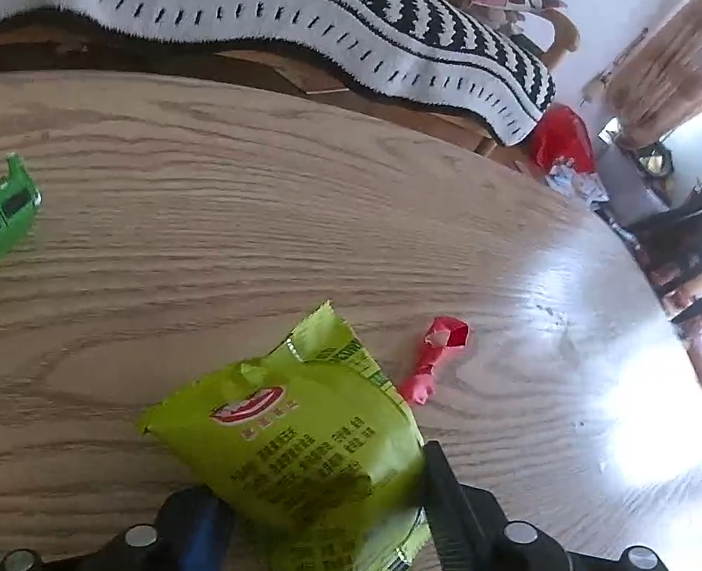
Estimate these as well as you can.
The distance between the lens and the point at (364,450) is 9 cm.
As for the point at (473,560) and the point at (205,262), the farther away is the point at (205,262).
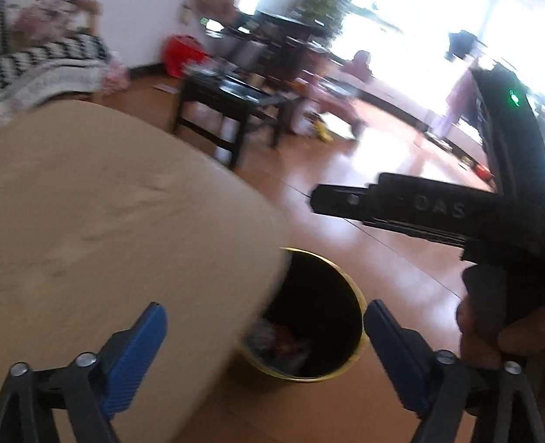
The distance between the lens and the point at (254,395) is 52 cm.
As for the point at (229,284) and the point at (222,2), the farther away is the point at (222,2).
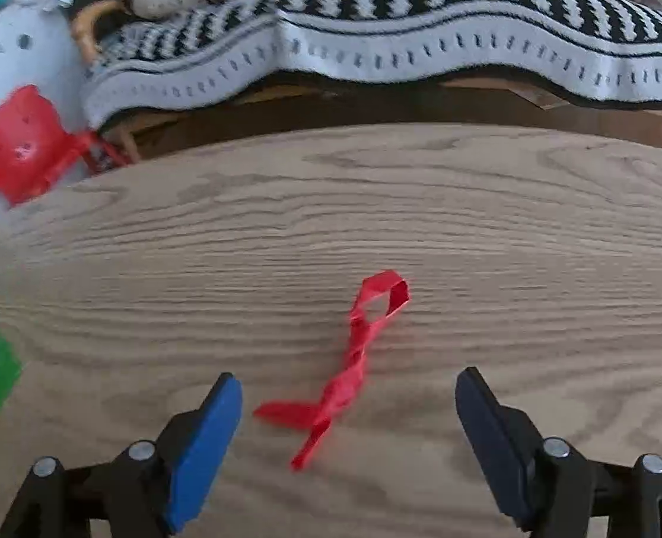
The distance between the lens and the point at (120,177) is 29 cm.
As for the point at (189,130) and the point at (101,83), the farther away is the point at (189,130).
